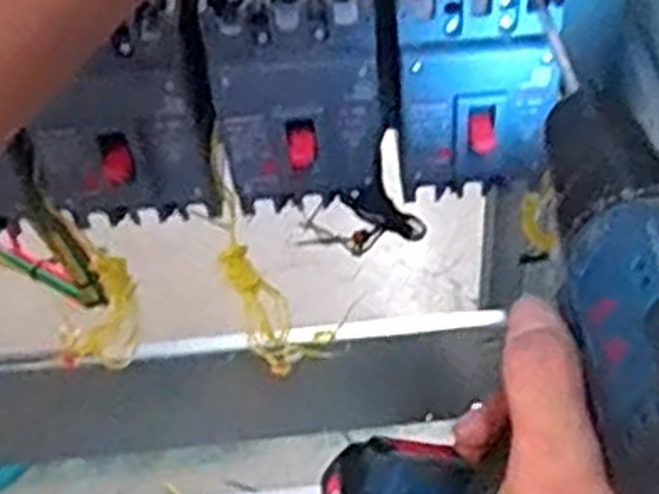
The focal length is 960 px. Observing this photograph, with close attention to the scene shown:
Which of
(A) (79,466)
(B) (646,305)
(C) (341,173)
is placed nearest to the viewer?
(B) (646,305)

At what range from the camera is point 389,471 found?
0.398 metres

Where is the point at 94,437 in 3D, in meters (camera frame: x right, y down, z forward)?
(-0.302, 0.247, 1.319)

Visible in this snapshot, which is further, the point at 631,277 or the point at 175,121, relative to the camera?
the point at 175,121

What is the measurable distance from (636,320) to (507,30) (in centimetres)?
18.8

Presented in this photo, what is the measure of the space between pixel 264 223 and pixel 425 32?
42.24 inches

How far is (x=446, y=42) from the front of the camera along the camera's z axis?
0.427 metres

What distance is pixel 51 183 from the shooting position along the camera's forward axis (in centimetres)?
47.6

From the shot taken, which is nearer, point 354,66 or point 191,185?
point 354,66

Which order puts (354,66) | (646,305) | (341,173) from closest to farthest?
(646,305) → (354,66) → (341,173)

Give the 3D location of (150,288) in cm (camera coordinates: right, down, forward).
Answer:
(-24.2, 5.5, 135.7)

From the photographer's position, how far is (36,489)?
130.9 centimetres

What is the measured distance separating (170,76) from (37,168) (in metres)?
0.087

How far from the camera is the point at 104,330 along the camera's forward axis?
557 millimetres

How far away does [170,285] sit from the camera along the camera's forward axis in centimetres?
136.4

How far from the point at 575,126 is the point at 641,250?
2.90 inches

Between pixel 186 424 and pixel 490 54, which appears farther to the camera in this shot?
pixel 186 424

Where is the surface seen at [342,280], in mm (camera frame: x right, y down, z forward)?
(22, 51, 1502)

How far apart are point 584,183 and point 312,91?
15.3cm

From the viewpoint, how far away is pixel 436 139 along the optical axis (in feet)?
1.514

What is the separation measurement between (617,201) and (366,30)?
16.4 cm

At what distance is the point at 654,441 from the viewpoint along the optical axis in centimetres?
26.6

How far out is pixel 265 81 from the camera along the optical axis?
43.2 centimetres
